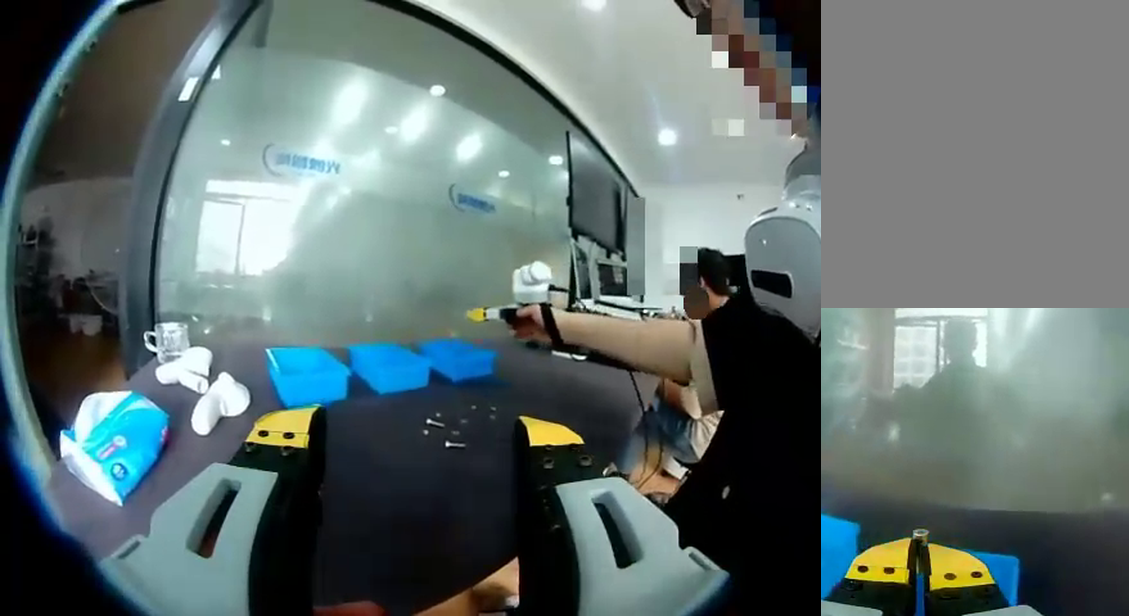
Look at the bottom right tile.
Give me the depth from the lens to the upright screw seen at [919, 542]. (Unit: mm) 111
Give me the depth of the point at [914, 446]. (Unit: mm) 456
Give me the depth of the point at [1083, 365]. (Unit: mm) 390
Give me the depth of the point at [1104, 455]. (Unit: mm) 433
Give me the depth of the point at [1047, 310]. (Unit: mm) 366
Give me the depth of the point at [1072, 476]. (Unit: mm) 450
